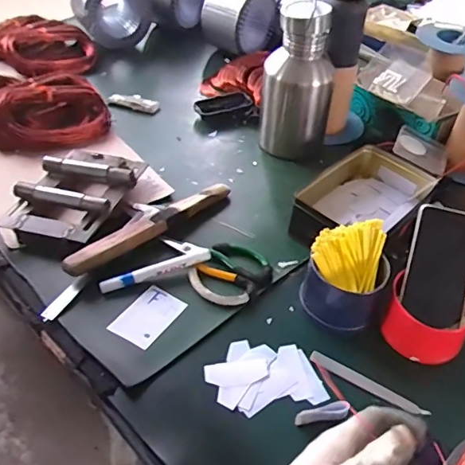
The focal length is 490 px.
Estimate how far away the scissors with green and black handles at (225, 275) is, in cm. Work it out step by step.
Edges: (161, 239), (272, 278)
Actual span ≈ 15.5 cm
Span in the image = √((272 - 161)² + (278 - 239)²) = 118 px
Distance from the camera = focal length · actual span / span in the image = 490 · 15.5 / 118 = 64.4 cm
